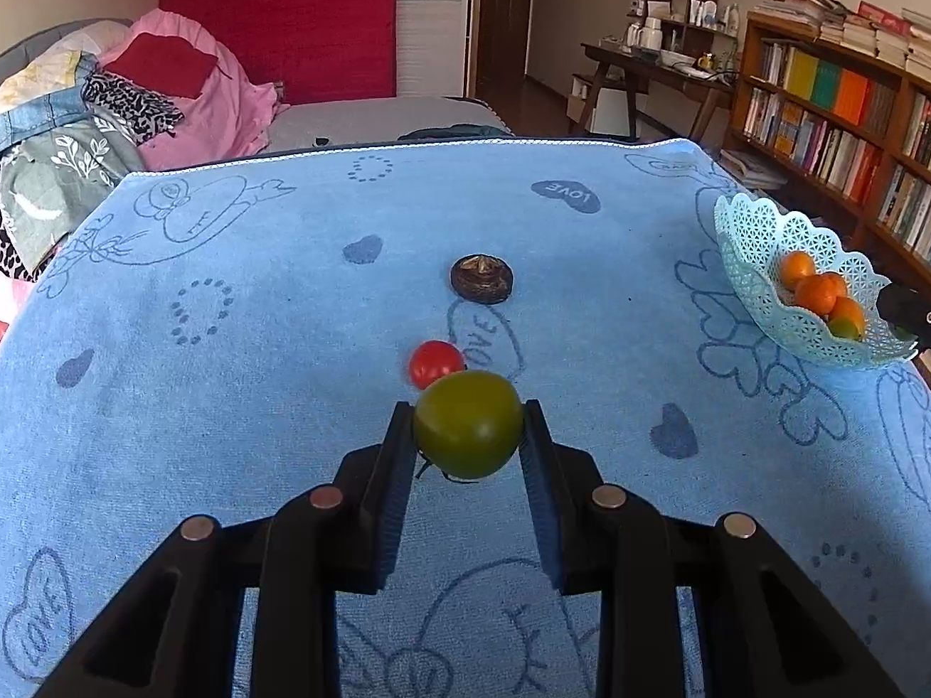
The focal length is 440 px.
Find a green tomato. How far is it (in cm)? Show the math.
Position in the image: (469, 415)
Endpoints: (413, 425), (523, 425)
Apparent size = 523 - 413 = 110 px
True size ≈ 2.9 cm
Depth = focal length · true size / apparent size = 440 · 2.9 / 110 = 11.6 cm
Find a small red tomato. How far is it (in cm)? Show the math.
Position in the image: (434, 360)
Endpoints: (409, 373), (457, 349)
Apparent size = √((457 - 409)² + (373 - 349)²) = 54 px
True size ≈ 2.8 cm
Depth = focal length · true size / apparent size = 440 · 2.8 / 54 = 22.8 cm
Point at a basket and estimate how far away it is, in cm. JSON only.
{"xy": [754, 235], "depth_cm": 34.5}
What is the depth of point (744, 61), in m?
1.374
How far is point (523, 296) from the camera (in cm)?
30.2
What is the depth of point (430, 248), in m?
0.337
